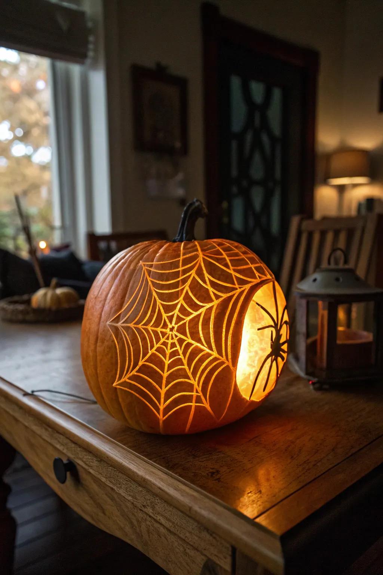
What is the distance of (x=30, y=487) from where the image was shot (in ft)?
5.01

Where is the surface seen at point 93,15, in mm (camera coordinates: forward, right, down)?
(2641, -599, -1660)

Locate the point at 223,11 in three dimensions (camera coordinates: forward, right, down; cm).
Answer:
(320, 24, -204)

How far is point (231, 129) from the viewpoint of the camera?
3.52 meters

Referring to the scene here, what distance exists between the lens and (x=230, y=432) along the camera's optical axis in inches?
20.3

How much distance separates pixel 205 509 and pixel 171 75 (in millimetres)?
3015

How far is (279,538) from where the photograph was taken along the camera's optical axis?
0.33 m

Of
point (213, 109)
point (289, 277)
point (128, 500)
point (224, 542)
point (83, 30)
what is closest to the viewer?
point (224, 542)

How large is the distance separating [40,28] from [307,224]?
207cm

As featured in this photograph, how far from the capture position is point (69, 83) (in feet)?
9.24

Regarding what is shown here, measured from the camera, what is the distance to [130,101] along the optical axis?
9.13ft

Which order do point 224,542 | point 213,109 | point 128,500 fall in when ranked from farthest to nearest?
1. point 213,109
2. point 128,500
3. point 224,542

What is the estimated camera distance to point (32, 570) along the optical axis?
1074mm

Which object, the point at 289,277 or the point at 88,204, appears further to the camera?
the point at 88,204

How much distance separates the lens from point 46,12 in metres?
2.47

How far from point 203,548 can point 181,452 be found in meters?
0.10

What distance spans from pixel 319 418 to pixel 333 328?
0.49ft

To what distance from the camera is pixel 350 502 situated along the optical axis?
39 cm

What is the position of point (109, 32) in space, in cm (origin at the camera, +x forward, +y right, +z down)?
(261, -50, -154)

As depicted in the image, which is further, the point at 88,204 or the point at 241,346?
the point at 88,204

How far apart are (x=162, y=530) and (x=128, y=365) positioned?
0.17 metres

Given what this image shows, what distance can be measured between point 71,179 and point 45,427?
8.37ft

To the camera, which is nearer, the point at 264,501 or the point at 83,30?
the point at 264,501
